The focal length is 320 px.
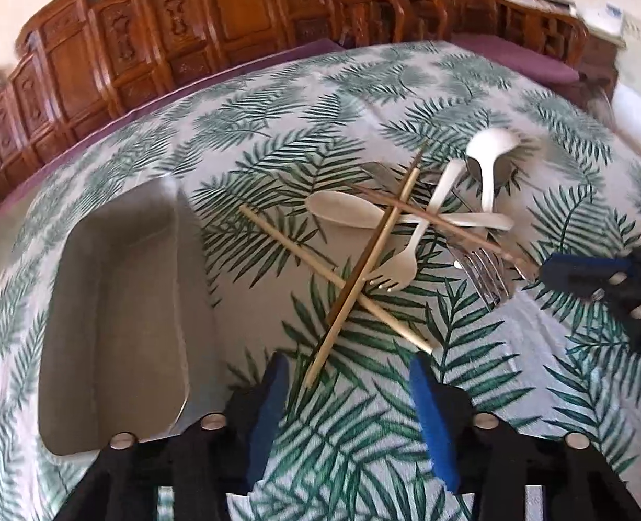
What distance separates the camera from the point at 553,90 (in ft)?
2.526

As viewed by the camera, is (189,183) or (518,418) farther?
(189,183)

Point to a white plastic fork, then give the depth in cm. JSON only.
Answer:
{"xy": [403, 269], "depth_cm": 20.6}

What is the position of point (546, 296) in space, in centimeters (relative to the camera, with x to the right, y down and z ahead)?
(15.1, 2.3, 17.6)

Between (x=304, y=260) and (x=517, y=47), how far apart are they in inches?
53.60

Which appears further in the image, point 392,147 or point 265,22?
point 265,22

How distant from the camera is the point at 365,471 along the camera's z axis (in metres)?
0.135

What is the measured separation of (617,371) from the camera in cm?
13.1

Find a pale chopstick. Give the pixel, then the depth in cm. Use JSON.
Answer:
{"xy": [330, 274], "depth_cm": 21.1}

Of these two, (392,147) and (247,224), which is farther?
(392,147)

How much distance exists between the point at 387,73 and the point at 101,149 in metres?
0.529

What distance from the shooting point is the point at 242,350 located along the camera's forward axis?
19.1 centimetres

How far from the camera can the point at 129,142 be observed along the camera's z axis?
45.8 cm

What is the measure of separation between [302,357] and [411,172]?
0.180m

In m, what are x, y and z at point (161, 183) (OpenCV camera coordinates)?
(-0.132, -0.065, 0.238)

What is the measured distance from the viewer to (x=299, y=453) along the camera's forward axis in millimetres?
146

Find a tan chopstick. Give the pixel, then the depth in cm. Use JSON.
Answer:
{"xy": [367, 269], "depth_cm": 20.7}

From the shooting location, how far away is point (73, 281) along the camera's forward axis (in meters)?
0.210

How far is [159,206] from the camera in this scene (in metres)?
0.251

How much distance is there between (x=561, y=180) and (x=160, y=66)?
1.277 m

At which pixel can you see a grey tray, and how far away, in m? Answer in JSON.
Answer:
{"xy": [184, 290], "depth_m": 0.168}
